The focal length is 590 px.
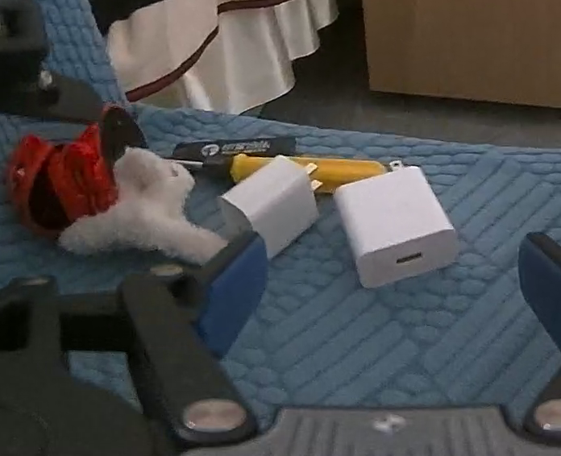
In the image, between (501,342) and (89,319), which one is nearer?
(89,319)

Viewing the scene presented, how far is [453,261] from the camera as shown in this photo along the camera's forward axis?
0.309 m

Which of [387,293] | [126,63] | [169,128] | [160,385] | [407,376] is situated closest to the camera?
[160,385]

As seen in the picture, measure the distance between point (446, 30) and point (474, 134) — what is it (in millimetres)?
194

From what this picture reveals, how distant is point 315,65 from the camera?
1165 mm

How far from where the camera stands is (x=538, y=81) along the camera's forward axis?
91.6 cm

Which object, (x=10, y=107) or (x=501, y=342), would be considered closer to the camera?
(x=10, y=107)

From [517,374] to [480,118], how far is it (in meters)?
0.834

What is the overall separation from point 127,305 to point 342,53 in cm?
114.8

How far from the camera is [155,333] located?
81mm

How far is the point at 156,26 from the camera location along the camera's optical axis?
513mm

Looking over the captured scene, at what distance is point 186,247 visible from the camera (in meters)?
0.329

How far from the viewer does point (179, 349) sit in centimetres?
7.7

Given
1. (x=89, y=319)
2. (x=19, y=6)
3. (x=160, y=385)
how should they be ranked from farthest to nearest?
1. (x=19, y=6)
2. (x=89, y=319)
3. (x=160, y=385)

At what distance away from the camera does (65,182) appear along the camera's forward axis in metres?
0.339

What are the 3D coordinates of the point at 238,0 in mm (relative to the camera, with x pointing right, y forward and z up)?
(-55, 674, 267)

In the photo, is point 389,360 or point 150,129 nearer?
point 389,360

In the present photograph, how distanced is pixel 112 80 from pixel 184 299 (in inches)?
14.72

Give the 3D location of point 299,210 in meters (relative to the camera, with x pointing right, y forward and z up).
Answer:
(0.011, 0.333, 0.010)

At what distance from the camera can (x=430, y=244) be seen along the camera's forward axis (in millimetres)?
298

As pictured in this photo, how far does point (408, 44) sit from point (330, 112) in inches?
7.95

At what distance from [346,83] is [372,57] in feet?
0.423

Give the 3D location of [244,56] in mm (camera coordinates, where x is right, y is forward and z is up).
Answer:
(-48, 728, 212)
